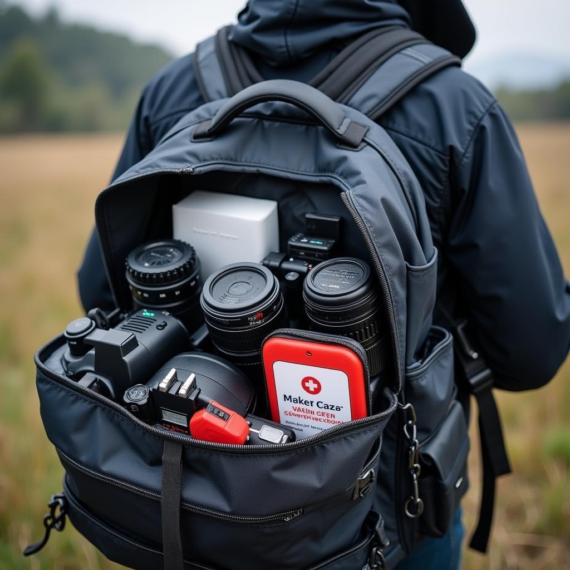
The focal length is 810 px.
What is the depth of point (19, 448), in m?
1.385
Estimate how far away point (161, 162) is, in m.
0.847
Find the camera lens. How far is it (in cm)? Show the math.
Location: (242, 312)
Opposite edges: (241, 263), (254, 381)
Size in pixels = sqrt((254 - 241)**2 + (381 - 263)**2) = 119 px
Real size ~ 11.5 cm
Distance = focal length * real size / size in pixels = 810 * 11.5 / 119 = 78.3 cm
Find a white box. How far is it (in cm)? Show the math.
Location: (226, 227)
Opposite edges: (172, 221), (278, 233)
Size in pixels = sqrt((278 - 172)**2 + (233 - 221)**2) = 107 px
Real size ~ 11.5 cm
Distance = focal length * real size / size in pixels = 810 * 11.5 / 107 = 87.1 cm
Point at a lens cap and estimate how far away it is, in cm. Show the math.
Location: (238, 287)
Opposite edges: (202, 296), (275, 278)
Size in pixels = sqrt((275 - 202)**2 + (296 - 278)**2) = 75 px
Real size ~ 7.4 cm
Distance = focal length * real size / size in pixels = 810 * 7.4 / 75 = 79.9 cm
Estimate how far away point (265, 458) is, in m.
0.725
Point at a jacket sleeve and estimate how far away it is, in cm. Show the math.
Location: (93, 253)
Opposite edges: (86, 311), (144, 94)
Size in pixels = sqrt((144 - 86)**2 + (311 - 94)**2) = 225 px
Real size ~ 29.1 cm
Distance = focal length * real size / size in pixels = 810 * 29.1 / 225 = 104.8 cm
